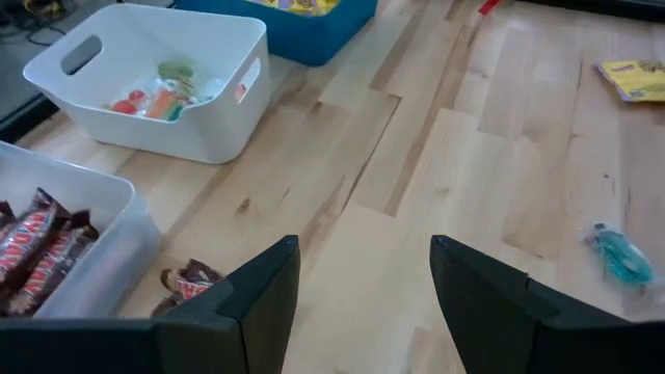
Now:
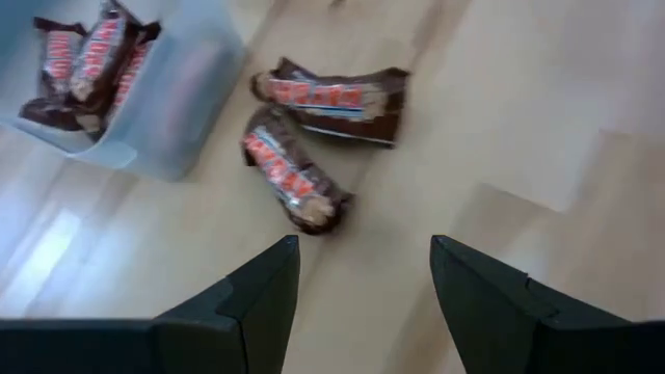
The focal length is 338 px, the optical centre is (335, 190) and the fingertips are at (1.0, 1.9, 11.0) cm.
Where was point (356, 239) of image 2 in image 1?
out of view
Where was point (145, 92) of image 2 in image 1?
[70, 286]
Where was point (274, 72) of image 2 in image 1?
[182, 273]
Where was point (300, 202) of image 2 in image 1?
out of view
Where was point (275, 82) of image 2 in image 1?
[182, 284]
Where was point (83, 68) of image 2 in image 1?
[2, 257]
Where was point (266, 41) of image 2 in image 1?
[182, 233]
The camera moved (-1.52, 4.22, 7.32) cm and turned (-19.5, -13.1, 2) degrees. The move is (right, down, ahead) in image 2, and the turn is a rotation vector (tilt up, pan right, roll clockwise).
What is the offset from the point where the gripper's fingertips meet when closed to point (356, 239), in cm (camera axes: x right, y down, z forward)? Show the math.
Match in image 1: out of view, so can't triangulate
Depth ~ 18.2 cm
Right of the camera = (x - centre x) * depth / focal length = (356 - 335) * 18.2 / 338 = 1.1 cm
Down from the camera = (y - centre y) * depth / focal length = (239 - 190) * 18.2 / 338 = 2.6 cm
Offset = (right, down, depth) - fingertips = (1.1, 2.6, 18.2) - (1.0, 1.9, 11.0) = (0.1, 0.7, 7.2) cm
Between the fingers? no
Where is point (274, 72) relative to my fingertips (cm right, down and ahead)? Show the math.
Match in image 1: (182, 273)
Lens distortion: small
Without the rotation = (182, 273) rotated by (19.5, 13.1, -2) degrees = (272, 158)
Disparity in y = 158 - 72 = 86 px
Pixels from centre = 158 - 190 = -32 px
Depth = (focal length * move down - pixels from centre * move ahead) / disparity = (338 * 4.22 - (-32) * 7.32) / 86 = (1426.36 - (-234.24)) / 86 = 1660.6 / 86 = 19.3 cm
Right of the camera = (x - centre x) * depth / focal length = (274 - 335) * 19.3 / 338 = -3.5 cm
Down from the camera = (y - centre y) * depth / focal length = (72 - 190) * 19.3 / 338 = -6.7 cm
Offset = (right, down, depth) - fingertips = (-3.5, -6.7, 19.3) - (1.0, 1.9, 11.0) = (-4.5, -8.6, 8.3) cm
Between the fingers? no
